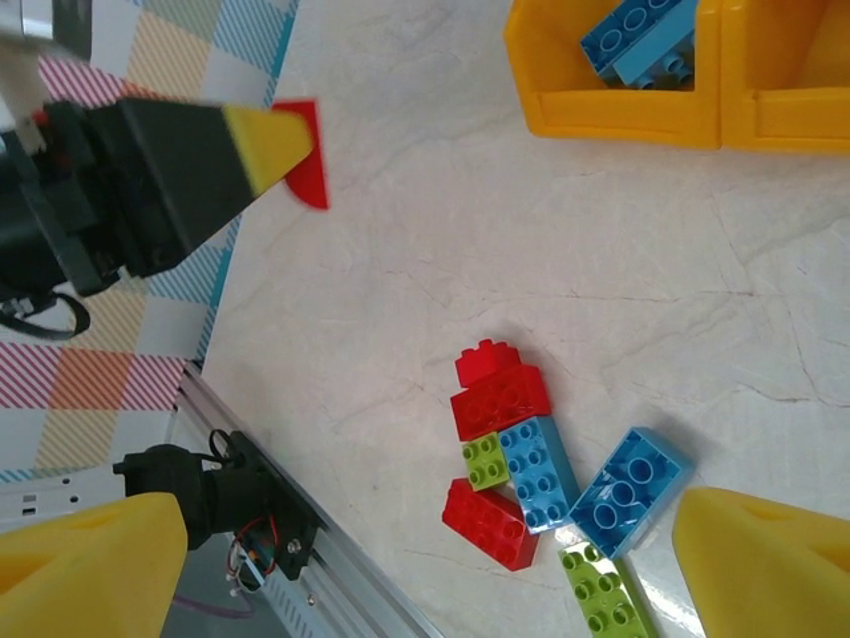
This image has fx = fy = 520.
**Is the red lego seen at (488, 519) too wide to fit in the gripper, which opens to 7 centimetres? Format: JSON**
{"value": false}

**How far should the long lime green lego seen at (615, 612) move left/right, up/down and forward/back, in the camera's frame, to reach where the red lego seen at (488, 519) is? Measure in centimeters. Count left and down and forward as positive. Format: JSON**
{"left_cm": 6, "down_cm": -3, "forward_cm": 6}

